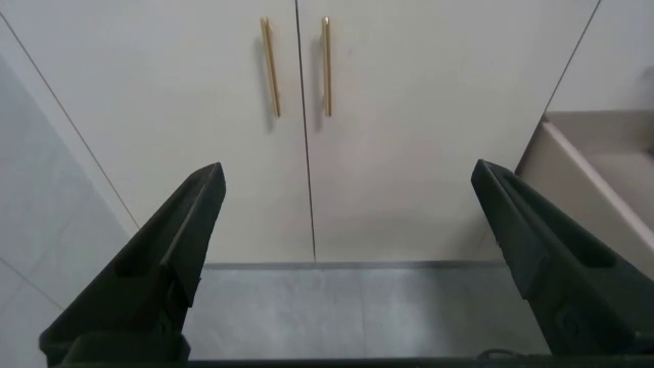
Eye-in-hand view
So how far away from us is the point at (84, 248) in this picture? [centimetres] Answer: 66.9cm
What's the depth to the point at (4, 169)? [centimetres] Answer: 50.4cm
The point at (279, 102) and the point at (4, 169): distance? [centimetres] Answer: 43.6cm
nearer the camera? the point at (153, 49) or the point at (300, 209) Answer: The point at (153, 49)
How much is the distance from the point at (300, 209) to the point at (584, 188)? [centimetres] Answer: 52.2cm
depth of the point at (279, 102)
[centimetres] Answer: 53.7cm
What is the distance between the camera and the point at (617, 222)? [centimetres] Answer: 45.3cm
